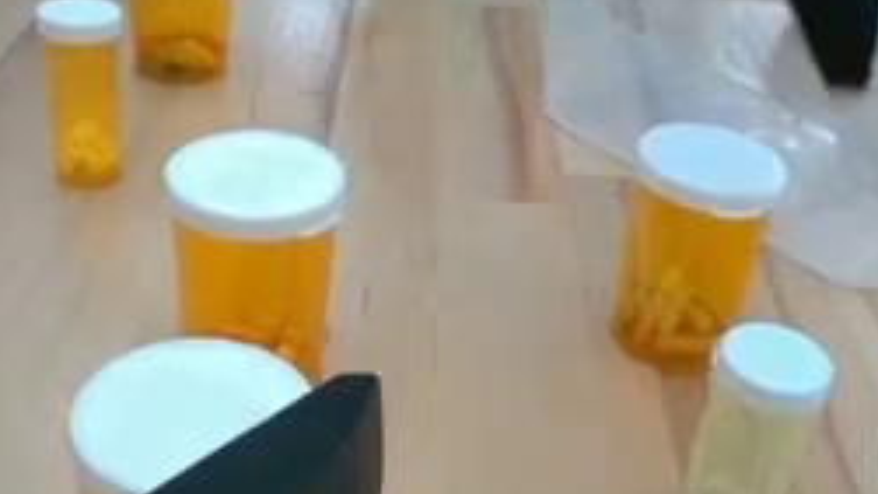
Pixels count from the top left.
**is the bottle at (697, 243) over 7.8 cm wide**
no

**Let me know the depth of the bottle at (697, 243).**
About 33.9 cm from the camera.

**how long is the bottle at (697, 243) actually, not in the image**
Roughly 7.5 cm at its longest.

